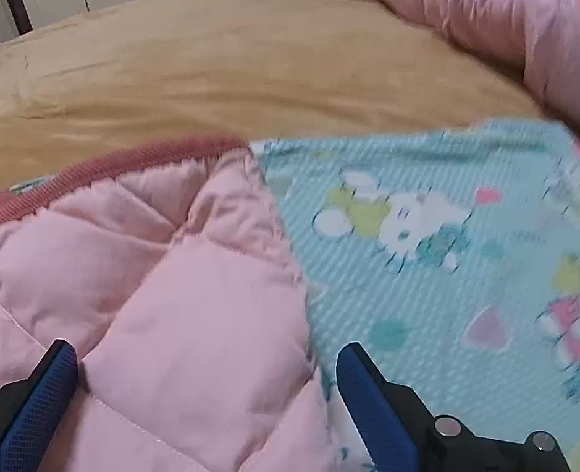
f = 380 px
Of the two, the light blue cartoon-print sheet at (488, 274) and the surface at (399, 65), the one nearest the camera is the light blue cartoon-print sheet at (488, 274).
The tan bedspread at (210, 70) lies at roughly 490 millimetres from the camera.
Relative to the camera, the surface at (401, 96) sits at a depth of 414 millimetres.
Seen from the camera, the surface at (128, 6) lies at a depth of 1045 millimetres.
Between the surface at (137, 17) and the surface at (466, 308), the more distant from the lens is the surface at (137, 17).
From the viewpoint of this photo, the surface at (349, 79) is 449 millimetres away.
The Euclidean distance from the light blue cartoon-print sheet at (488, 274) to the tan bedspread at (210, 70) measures 436 millimetres.
